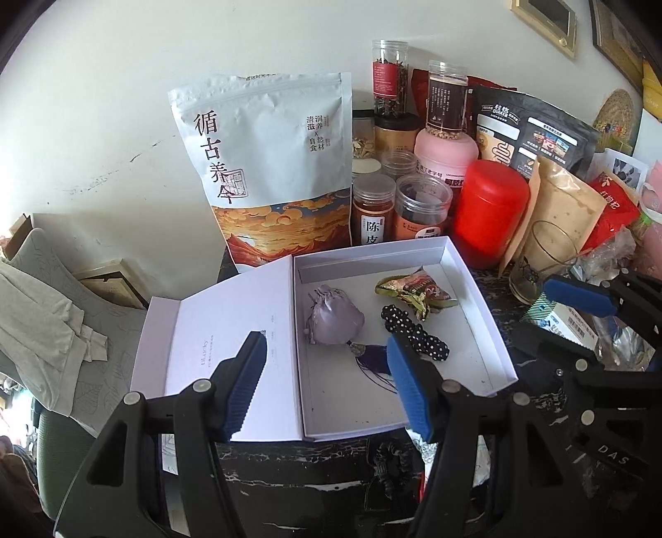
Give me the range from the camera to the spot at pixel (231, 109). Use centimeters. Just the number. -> 21.9
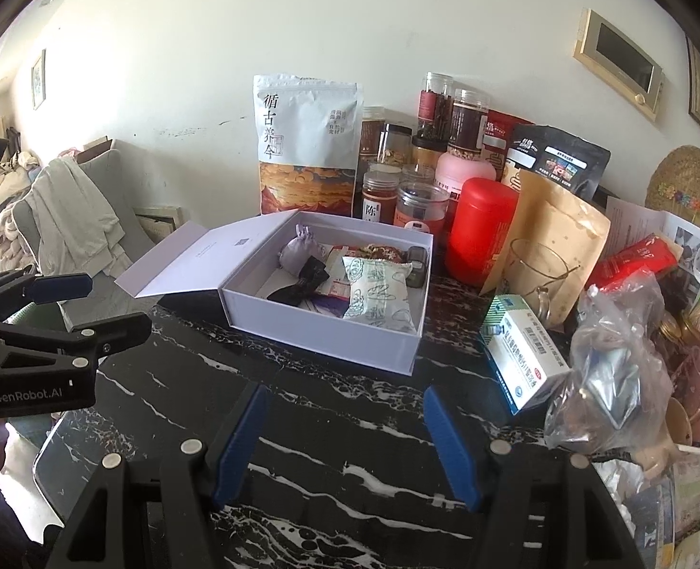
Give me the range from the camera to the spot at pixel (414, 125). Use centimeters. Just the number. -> 54.8
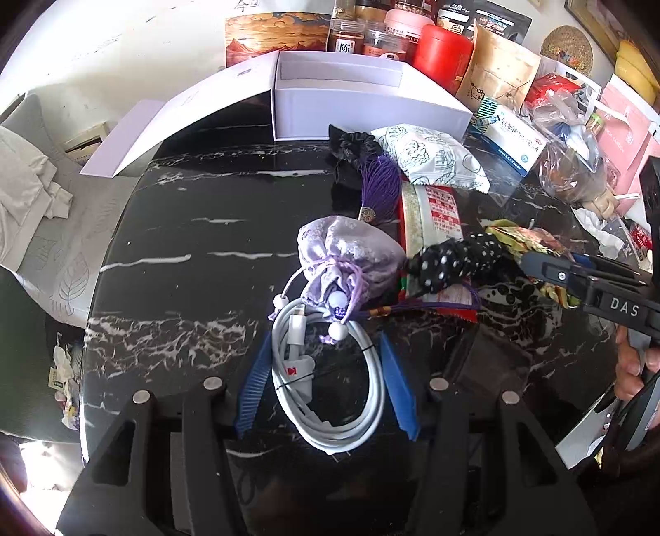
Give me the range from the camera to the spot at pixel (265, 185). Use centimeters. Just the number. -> 20.2
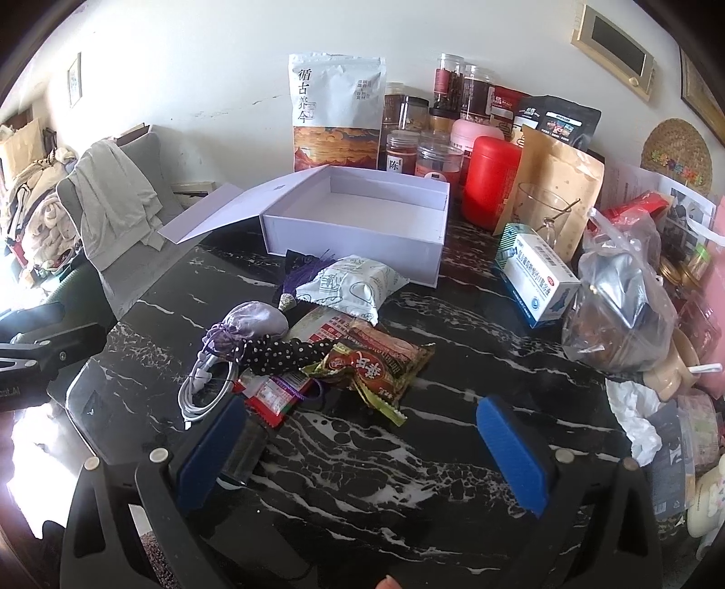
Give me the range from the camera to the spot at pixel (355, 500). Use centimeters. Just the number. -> 16.8
